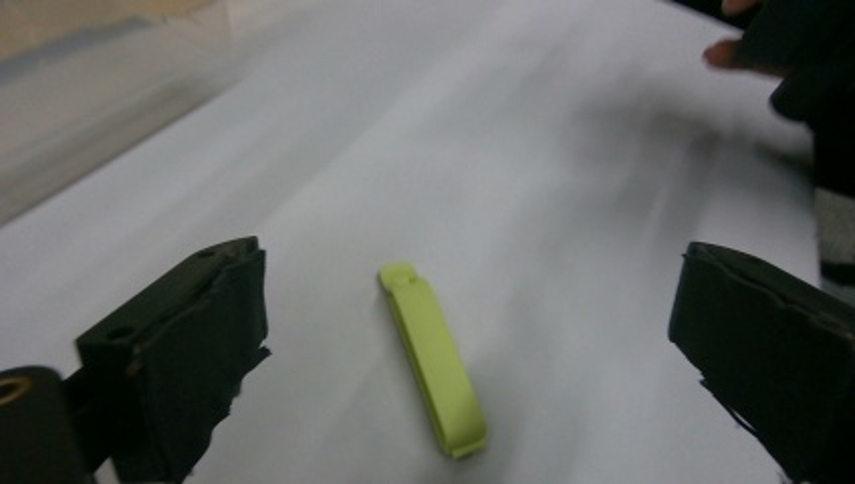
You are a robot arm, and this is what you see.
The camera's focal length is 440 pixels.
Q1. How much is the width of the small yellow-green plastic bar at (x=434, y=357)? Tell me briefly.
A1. It's about 1.4 cm across.

